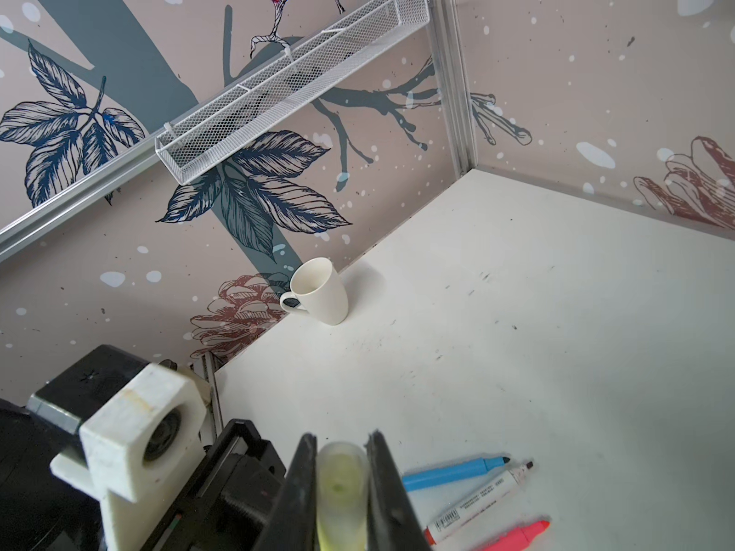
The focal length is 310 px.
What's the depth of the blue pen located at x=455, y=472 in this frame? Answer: 0.352 meters
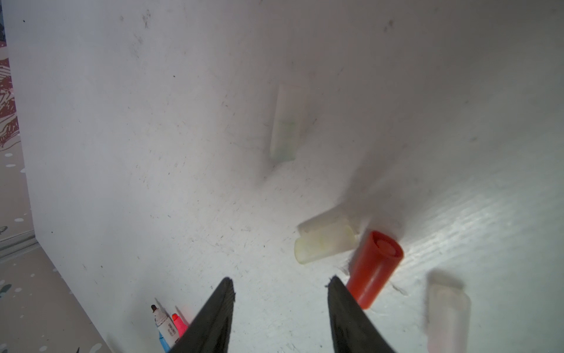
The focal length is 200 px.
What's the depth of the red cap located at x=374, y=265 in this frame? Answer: 0.100 meters
